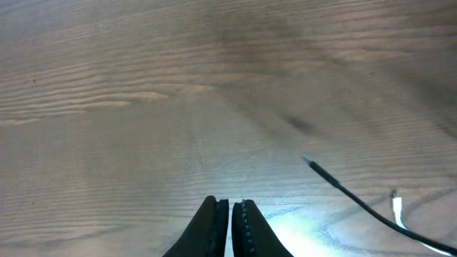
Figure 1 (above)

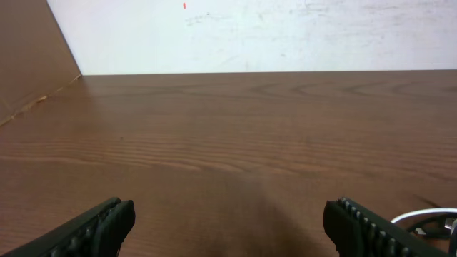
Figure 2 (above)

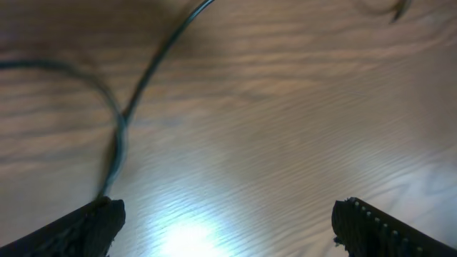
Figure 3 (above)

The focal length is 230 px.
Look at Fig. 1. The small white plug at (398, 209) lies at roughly 298 mm from the camera.
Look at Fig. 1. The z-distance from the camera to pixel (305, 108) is 321 mm.
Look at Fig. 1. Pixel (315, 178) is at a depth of 313 mm.
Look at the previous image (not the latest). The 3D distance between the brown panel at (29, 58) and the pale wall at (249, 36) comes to 510 mm.
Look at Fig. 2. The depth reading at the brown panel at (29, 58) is 525 mm.
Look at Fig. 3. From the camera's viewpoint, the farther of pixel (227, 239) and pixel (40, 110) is pixel (227, 239).
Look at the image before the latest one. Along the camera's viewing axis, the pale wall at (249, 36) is 555 mm out.
